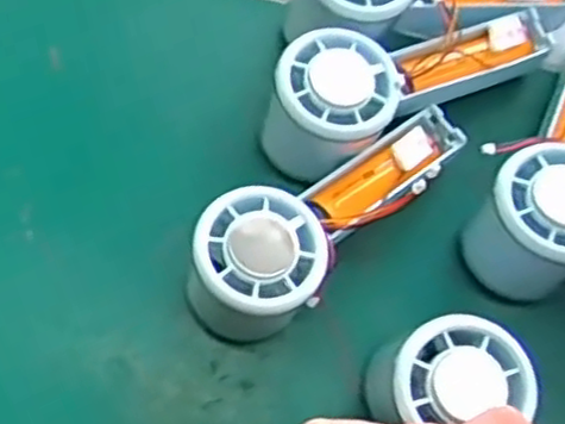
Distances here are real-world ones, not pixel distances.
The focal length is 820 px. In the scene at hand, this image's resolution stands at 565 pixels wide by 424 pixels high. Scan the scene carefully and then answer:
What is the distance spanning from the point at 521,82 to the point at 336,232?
0.161 m

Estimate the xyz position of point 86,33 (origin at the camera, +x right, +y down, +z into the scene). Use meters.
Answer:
(-0.109, -0.099, 0.443)

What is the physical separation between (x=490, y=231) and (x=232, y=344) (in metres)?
0.131

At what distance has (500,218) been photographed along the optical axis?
0.377m

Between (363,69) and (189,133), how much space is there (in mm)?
104

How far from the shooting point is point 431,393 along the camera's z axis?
0.341 meters

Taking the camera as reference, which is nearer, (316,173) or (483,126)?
(316,173)

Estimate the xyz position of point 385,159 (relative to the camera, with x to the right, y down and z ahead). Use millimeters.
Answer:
(49, -26, 406)

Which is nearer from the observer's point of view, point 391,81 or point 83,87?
point 391,81

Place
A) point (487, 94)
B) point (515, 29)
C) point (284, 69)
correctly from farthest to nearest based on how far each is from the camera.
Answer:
1. point (487, 94)
2. point (515, 29)
3. point (284, 69)

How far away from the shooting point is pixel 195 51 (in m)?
0.444

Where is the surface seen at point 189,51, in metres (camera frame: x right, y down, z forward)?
(-0.051, -0.088, 0.445)

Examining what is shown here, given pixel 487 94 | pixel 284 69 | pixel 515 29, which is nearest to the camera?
pixel 284 69

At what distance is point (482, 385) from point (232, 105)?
0.625 ft

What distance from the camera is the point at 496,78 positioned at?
463 millimetres

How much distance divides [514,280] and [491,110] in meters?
0.125

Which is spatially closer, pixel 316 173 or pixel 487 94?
pixel 316 173

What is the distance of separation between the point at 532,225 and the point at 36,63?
0.269 m

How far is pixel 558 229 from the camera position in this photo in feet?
1.221

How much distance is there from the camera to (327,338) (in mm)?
407

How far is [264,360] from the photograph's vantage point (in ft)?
1.315

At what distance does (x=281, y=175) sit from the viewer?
0.422 meters

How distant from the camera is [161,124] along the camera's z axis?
44.2 cm
